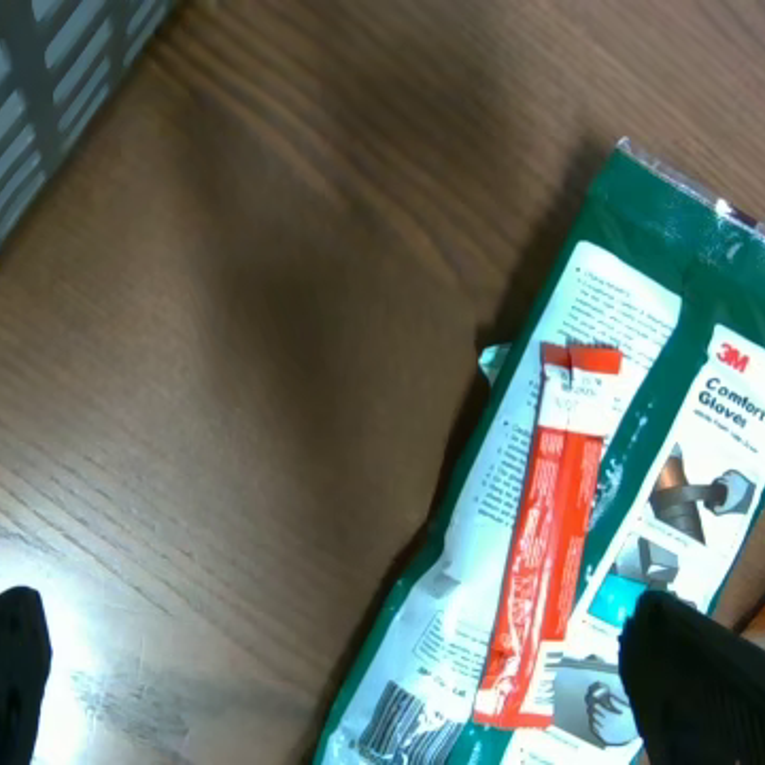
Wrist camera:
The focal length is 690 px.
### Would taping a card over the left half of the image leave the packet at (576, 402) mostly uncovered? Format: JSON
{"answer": "yes"}

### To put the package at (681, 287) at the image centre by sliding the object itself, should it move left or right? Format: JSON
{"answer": "left"}

